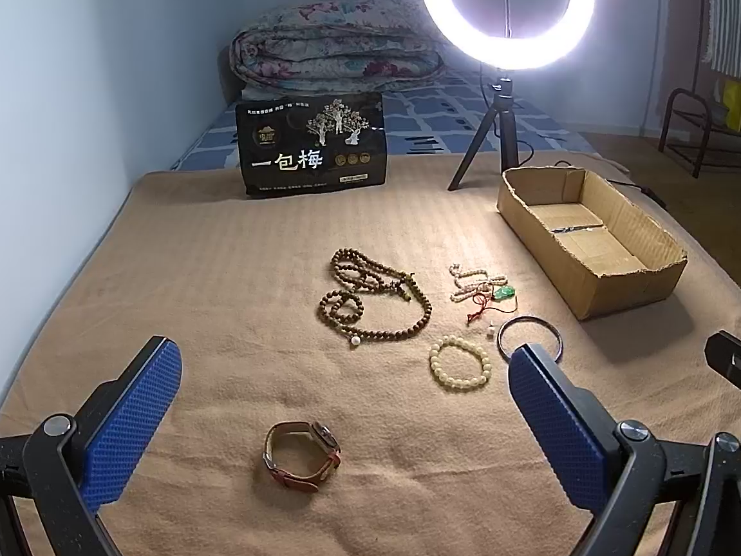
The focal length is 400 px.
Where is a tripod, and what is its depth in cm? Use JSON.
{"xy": [501, 107], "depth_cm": 53.7}
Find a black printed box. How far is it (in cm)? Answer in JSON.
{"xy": [298, 144], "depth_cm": 60.3}
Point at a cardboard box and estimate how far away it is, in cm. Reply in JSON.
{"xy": [598, 246], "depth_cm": 45.7}
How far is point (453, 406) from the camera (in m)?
0.30
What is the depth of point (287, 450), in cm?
27.8
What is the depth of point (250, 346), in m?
0.37
